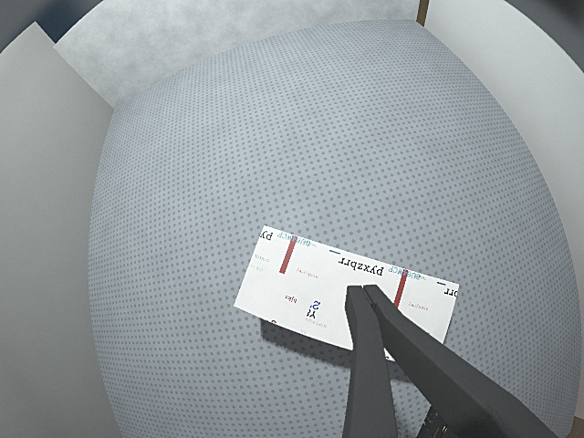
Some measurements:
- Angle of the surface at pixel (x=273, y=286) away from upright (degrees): 90
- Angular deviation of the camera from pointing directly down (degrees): 20
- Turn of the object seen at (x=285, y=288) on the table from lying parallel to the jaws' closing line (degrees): 19
